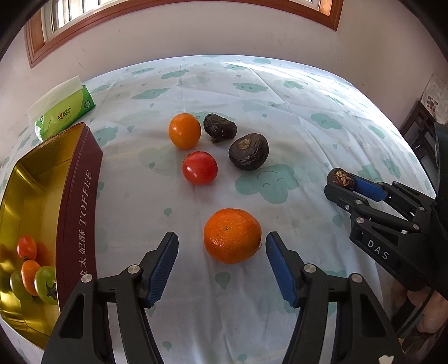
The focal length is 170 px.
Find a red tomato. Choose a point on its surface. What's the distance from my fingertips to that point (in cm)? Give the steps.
Where the fingertips would meet: pixel (222, 235), depth: about 13.1 cm
Red tomato: pixel (199, 167), depth: about 14.4 cm
Ahead = object depth - fingertip depth = 14.4 - 13.1 = 1.3 cm
Right of the fingertips: about -1.9 cm
Down from the fingertips: about -5.4 cm
Straight-line distance = sqrt(ahead^2 + right^2 + down^2) = sqrt(1.3^2 + (-1.9)^2 + (-5.4)^2) = 5.9 cm
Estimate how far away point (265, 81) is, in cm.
30.8
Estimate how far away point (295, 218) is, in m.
0.148
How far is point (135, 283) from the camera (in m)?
0.064
